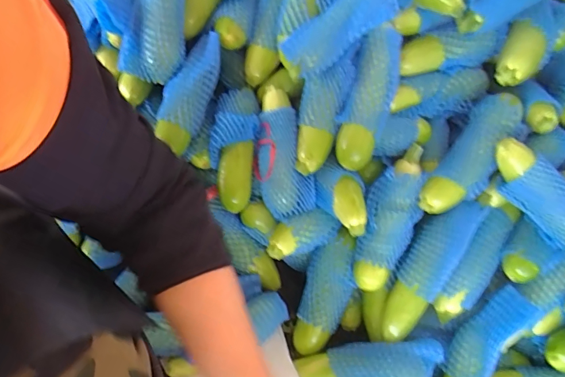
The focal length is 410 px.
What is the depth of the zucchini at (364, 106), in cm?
61.4
